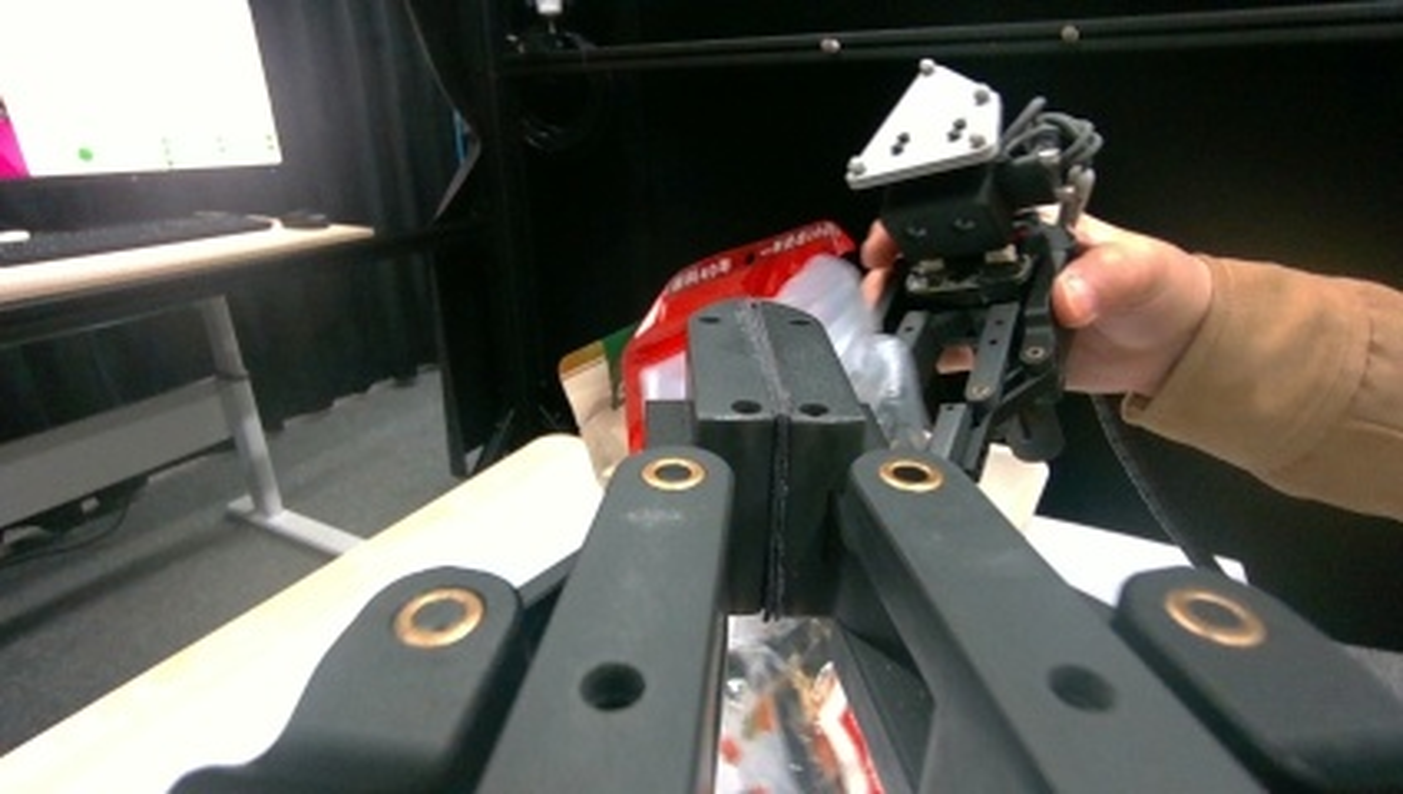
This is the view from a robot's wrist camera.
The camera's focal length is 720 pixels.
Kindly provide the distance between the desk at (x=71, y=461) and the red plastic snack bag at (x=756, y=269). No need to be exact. 1717mm
